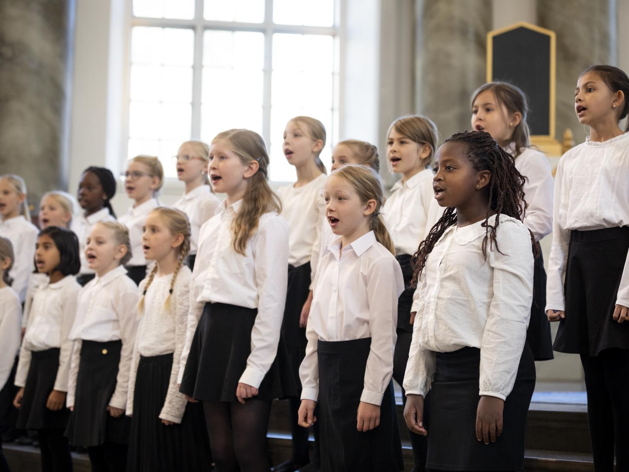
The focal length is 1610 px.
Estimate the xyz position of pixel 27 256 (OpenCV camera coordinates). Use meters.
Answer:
(-1.96, 0.14, 11.02)

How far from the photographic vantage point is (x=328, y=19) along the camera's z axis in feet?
60.2

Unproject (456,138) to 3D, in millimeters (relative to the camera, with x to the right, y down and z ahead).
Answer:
(443, -304, 5004)

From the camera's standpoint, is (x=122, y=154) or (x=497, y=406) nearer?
(x=497, y=406)

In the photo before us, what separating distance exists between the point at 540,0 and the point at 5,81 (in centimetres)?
519

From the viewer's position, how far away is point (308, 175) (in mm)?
8344

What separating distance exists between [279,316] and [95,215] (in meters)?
4.19

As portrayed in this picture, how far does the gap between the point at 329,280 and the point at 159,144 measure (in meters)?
12.3

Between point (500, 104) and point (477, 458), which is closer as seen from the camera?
point (477, 458)

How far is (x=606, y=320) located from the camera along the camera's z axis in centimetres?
577

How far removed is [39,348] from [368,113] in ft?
26.6

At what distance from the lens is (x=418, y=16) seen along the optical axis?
50.1ft

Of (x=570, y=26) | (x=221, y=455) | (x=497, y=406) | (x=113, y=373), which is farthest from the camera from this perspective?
(x=570, y=26)

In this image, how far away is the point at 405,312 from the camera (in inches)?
269

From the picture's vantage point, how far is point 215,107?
59.8 ft

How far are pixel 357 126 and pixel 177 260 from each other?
358 inches

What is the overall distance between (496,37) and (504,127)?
719 cm

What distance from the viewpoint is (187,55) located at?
18.3 m

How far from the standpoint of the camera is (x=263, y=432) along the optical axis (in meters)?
6.30

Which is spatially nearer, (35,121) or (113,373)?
(113,373)

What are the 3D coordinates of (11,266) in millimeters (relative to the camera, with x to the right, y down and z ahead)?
(-1832, 182, 9751)

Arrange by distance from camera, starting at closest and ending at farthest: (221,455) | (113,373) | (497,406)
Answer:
(497,406) → (221,455) → (113,373)

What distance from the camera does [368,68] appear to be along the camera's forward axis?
16.5 m
